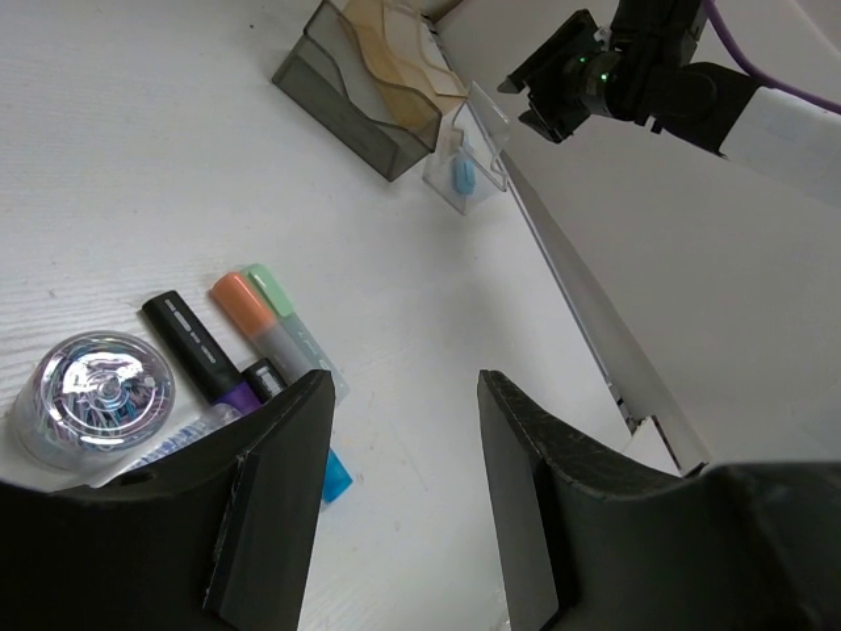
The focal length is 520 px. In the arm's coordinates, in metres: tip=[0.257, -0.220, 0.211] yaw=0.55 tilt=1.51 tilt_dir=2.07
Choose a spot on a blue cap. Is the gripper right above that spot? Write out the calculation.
Blue cap: pixel (337, 479)
Spot straight below the gripper: (157, 512)
Error right in the picture ≈ 0.103 m
Error up in the picture ≈ 0.036 m
Picture right, in the arm's axes = (cos(yaw), sin(yaw)) = (cos(0.55), sin(0.55)) = (0.853, 0.523)
Picture up, in the arm's axes = (-sin(yaw), cos(yaw)) = (-0.523, 0.853)
Move = error right × picture right + error up × picture up = 0.103 × (0.853, 0.523) + 0.036 × (-0.523, 0.853) = (0.069, 0.085) m
Goal = tip + move = (0.257, -0.220) + (0.069, 0.085) = (0.326, -0.135) m
Distance to move = √(0.069² + 0.085²) = 0.109 m
Lined up (within 0.02 m)? 0.109 ≥ 0.02, so no
